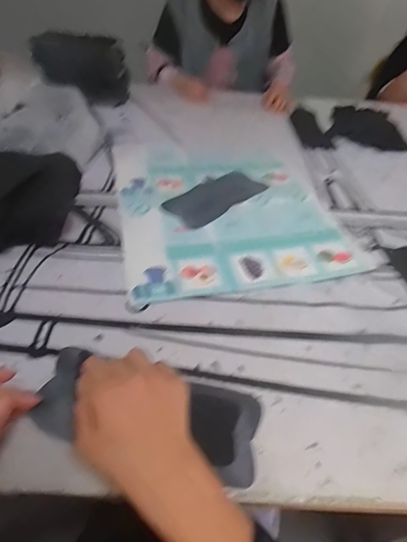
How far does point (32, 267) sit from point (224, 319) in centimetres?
31.0

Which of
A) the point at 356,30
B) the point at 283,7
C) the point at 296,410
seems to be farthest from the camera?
the point at 356,30

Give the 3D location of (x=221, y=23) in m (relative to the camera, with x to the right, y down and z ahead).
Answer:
(0.060, -0.826, 1.149)

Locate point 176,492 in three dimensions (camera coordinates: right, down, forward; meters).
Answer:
(-0.021, 0.169, 0.263)

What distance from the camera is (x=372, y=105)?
3.369 feet

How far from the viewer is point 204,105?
3.637ft

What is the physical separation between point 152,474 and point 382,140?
0.967 m

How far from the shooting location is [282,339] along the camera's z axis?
45.1cm

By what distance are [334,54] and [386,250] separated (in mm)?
1101

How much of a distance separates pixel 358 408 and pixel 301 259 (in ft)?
0.805

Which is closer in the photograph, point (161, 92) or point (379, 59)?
point (161, 92)

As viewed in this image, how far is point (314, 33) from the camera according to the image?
1228 millimetres

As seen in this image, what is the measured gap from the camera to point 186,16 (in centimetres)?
118.7

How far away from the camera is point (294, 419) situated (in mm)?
377

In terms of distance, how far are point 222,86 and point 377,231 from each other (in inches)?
37.38

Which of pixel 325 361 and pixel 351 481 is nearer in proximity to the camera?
pixel 351 481

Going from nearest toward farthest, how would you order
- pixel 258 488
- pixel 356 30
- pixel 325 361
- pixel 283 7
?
pixel 258 488
pixel 325 361
pixel 283 7
pixel 356 30

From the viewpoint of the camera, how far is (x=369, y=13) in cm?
124.3

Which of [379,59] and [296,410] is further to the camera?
[379,59]

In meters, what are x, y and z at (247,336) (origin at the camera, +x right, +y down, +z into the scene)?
(0.057, 0.086, 0.451)

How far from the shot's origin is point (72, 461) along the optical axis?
33.5cm

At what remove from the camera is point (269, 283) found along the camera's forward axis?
1.716 feet

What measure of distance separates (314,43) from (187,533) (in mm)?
1497
